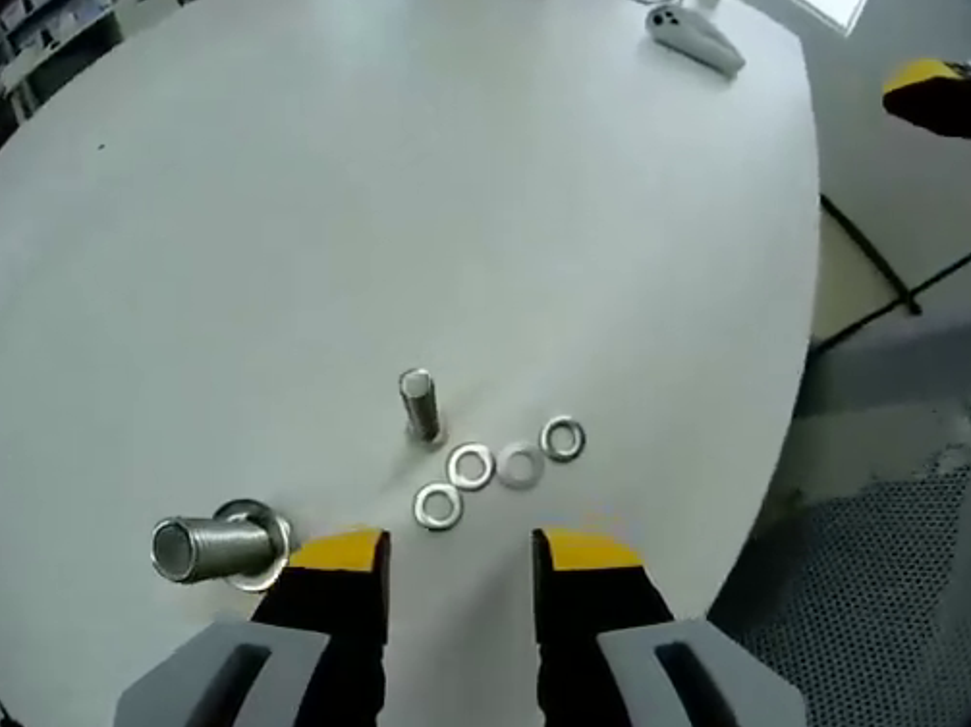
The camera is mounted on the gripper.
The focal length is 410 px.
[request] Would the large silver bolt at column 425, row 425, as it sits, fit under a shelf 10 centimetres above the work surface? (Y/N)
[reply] Y.
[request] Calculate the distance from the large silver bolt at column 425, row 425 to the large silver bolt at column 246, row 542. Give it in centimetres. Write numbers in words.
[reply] Eight centimetres.
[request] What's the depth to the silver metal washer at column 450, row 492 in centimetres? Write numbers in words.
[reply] Sixteen centimetres.
